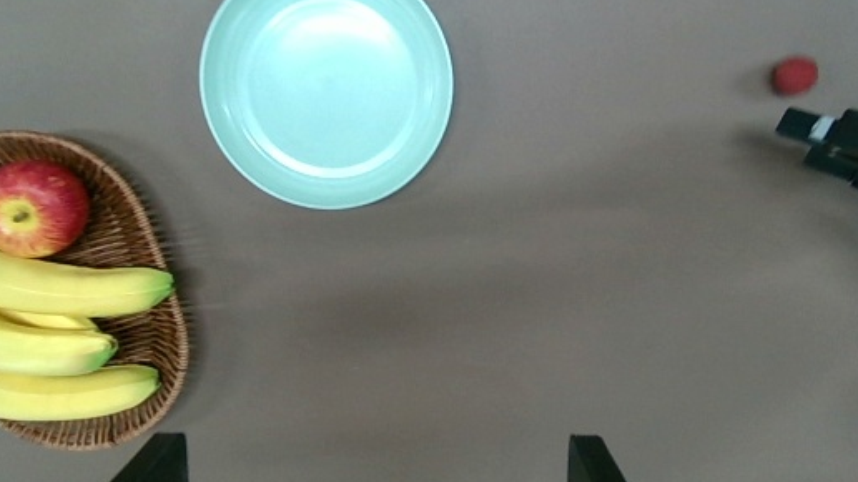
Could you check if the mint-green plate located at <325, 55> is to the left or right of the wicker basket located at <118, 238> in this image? Right
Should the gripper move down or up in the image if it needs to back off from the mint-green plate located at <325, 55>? Down
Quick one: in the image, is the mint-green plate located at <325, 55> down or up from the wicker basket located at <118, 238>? Up
